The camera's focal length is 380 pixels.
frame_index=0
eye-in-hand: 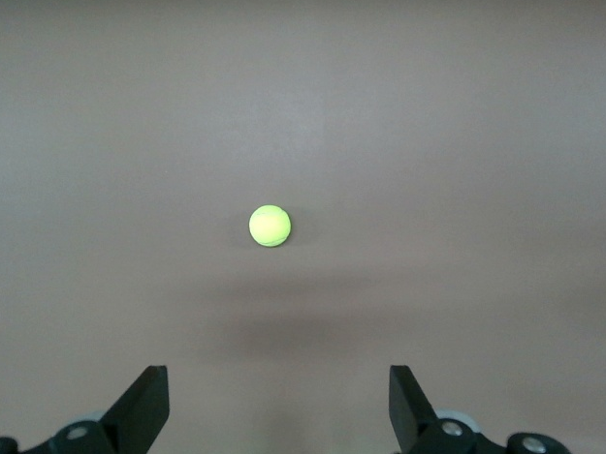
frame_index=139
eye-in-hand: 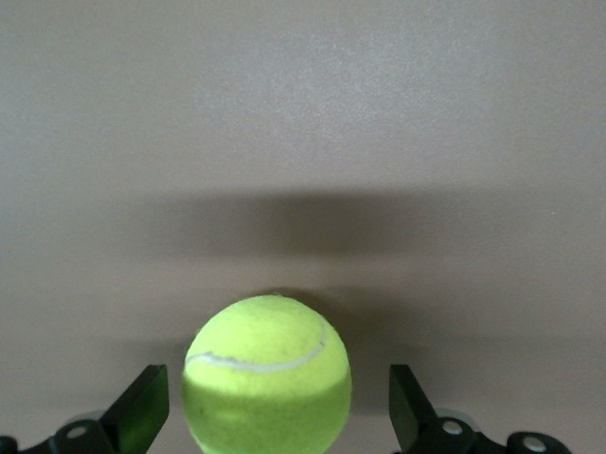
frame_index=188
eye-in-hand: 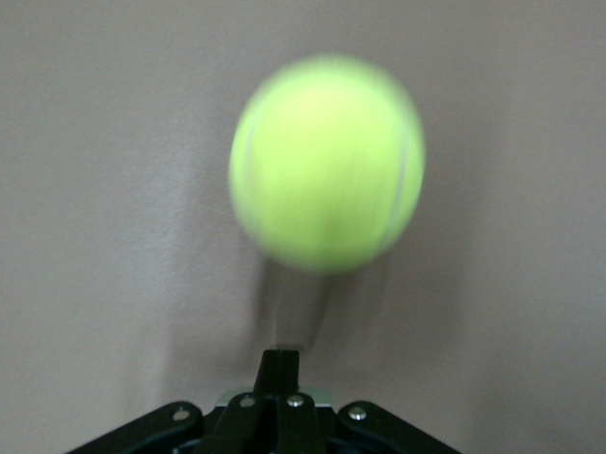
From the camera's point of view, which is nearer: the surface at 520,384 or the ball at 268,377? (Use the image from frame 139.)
The nearer one is the ball at 268,377.
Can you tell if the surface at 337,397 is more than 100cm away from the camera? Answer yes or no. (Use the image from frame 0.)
no
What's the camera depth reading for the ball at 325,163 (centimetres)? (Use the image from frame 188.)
It's 14.1cm away.
